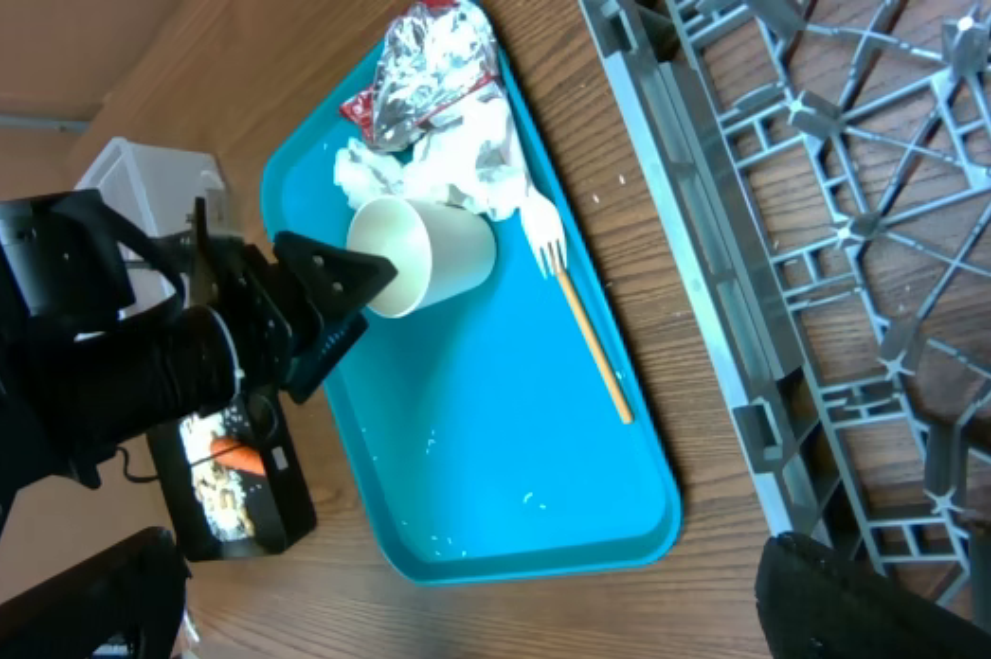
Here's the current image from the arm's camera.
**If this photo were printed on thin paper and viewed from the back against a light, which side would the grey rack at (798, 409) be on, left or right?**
left

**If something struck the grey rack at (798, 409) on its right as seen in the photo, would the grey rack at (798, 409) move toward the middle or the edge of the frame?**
the middle

